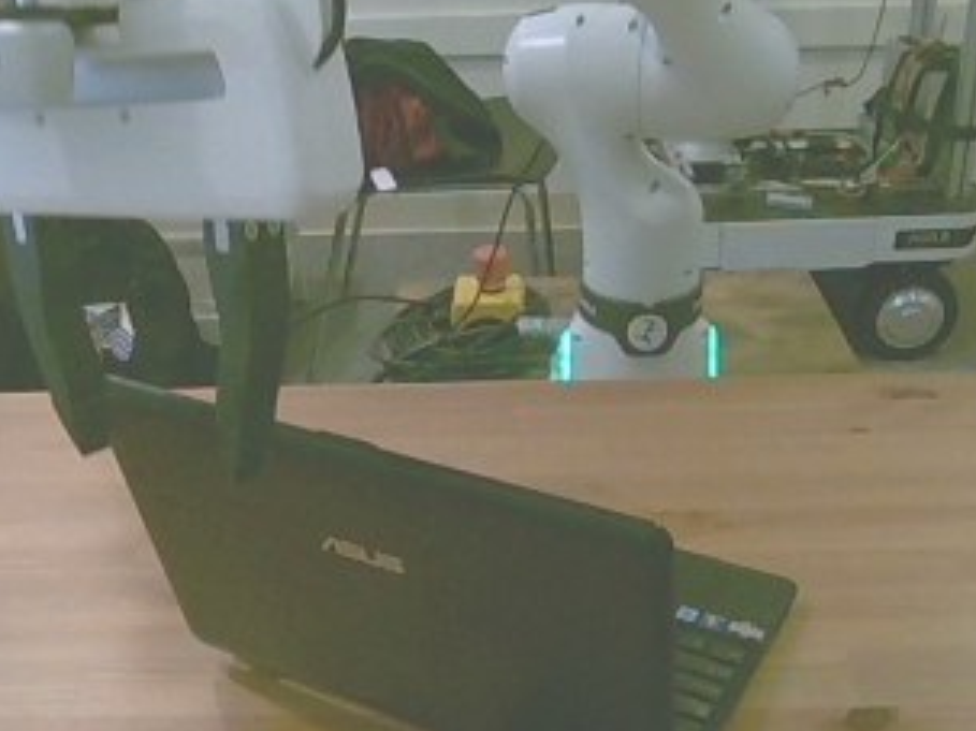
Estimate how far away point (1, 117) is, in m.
0.463
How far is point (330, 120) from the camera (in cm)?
40.2
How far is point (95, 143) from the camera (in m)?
0.440
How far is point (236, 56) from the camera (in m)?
0.393
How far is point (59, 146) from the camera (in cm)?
45.1
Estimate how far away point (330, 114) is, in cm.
40.2
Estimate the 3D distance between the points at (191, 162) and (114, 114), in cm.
3.8
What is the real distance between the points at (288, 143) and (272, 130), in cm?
0.7
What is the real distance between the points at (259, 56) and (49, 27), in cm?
8.2
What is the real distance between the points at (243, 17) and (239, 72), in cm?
1.6
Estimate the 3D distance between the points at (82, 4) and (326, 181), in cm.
10.3
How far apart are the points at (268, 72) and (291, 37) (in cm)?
1.3
